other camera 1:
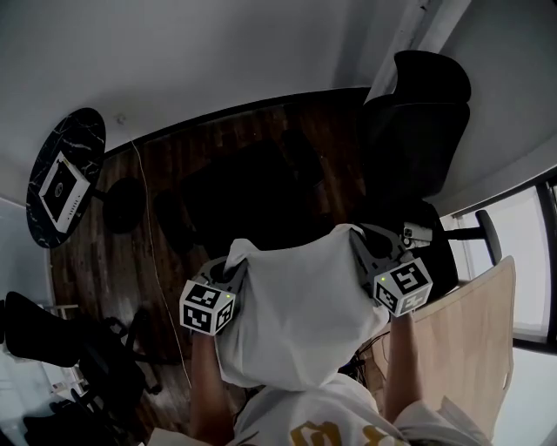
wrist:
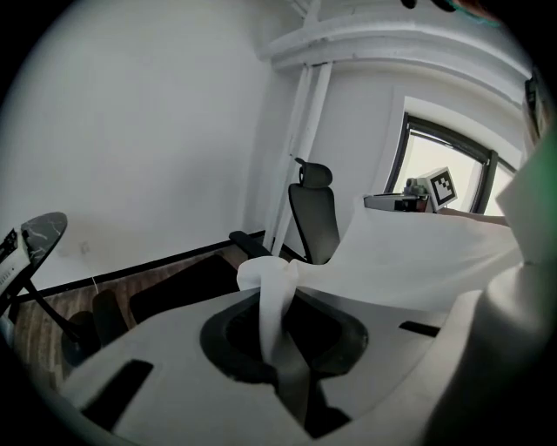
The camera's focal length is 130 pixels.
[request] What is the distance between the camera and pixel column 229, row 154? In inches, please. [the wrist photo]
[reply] Its depth is about 42.8 in.
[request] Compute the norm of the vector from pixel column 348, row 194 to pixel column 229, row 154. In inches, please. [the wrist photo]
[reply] Roughly 43.6 in.
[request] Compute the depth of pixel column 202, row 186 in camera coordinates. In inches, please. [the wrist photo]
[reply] Estimated at 40.8 in.
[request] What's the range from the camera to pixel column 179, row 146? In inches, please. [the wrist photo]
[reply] Around 29.7 in.
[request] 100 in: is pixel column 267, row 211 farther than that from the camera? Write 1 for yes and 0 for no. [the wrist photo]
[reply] 0
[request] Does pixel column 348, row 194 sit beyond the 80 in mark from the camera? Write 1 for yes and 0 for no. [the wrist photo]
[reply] 0
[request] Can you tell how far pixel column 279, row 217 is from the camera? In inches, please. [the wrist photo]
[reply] I'd say 57.5 in.
